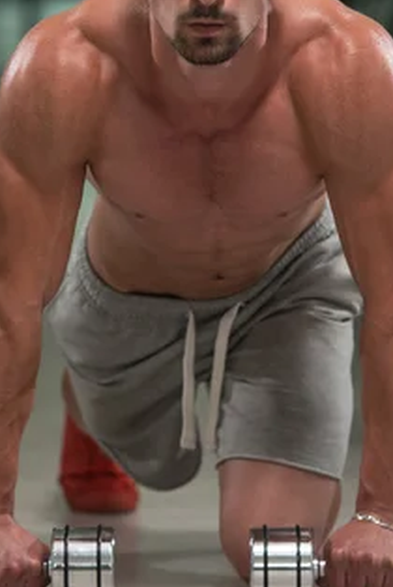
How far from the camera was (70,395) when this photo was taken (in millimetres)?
2705

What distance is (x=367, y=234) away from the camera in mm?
2102

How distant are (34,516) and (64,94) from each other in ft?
2.77

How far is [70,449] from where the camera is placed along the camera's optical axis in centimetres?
280

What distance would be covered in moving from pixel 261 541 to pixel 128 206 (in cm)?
42

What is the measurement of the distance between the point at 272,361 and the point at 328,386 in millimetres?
77

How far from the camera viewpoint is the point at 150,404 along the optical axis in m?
2.50

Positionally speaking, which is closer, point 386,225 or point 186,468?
point 386,225

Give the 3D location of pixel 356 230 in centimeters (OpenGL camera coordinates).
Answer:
(18, 7, -211)

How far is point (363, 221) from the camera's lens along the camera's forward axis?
2.10 metres

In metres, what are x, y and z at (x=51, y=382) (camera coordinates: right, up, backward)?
(-0.30, -0.18, -3.98)

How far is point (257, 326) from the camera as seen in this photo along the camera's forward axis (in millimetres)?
2445

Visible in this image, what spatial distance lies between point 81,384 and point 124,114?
1.77 feet

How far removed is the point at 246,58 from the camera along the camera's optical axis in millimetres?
2069

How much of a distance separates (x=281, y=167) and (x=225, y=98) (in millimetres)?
111

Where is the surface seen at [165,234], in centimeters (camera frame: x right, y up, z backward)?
(-4, 7, -228)

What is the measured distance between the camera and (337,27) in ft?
6.89

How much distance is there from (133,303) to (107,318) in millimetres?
44

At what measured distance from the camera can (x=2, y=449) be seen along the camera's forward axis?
215 centimetres

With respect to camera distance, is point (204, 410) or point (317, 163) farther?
point (204, 410)
